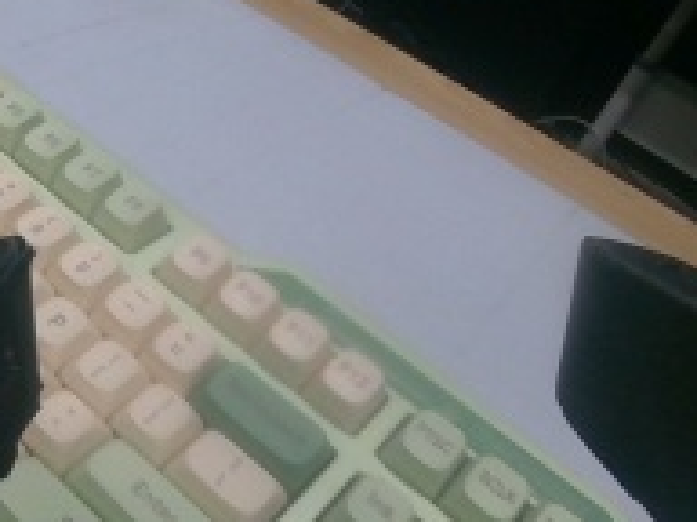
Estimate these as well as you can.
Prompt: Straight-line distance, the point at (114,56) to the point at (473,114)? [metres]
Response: 0.222 m

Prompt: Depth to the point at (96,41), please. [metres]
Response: 0.370 m

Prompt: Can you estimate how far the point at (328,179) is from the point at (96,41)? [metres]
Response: 0.134 m

